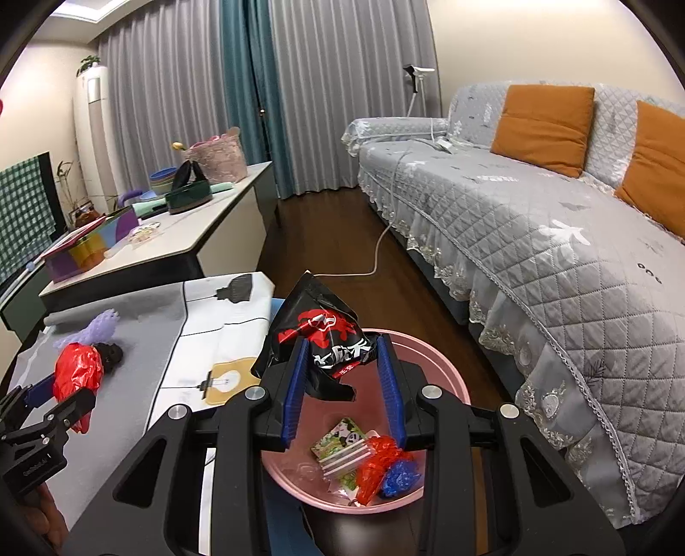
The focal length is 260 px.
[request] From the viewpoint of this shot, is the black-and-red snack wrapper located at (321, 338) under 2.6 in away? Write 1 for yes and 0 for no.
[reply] 0
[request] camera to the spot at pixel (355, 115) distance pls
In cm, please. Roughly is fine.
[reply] That's 185 cm.
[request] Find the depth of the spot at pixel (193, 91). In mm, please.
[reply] Its depth is about 1488 mm.
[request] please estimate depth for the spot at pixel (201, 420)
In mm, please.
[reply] About 66 mm.
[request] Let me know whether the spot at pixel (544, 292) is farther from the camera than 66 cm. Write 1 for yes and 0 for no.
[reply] 0
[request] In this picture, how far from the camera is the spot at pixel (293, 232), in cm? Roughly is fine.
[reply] The spot at pixel (293, 232) sits about 146 cm away.
